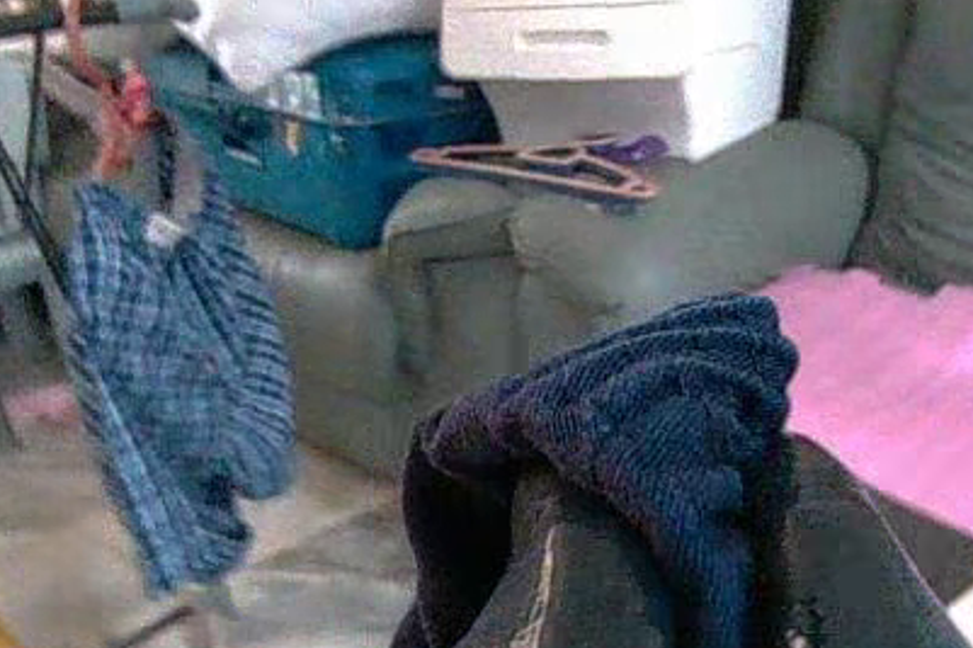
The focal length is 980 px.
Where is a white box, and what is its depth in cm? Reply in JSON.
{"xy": [641, 18], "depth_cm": 110.8}
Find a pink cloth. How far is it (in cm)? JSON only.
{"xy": [949, 399], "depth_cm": 97.1}
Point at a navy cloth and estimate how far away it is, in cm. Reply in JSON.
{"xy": [658, 418], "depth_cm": 7.8}
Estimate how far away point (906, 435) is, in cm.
91.9
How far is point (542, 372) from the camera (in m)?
0.090
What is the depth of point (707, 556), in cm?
6.9
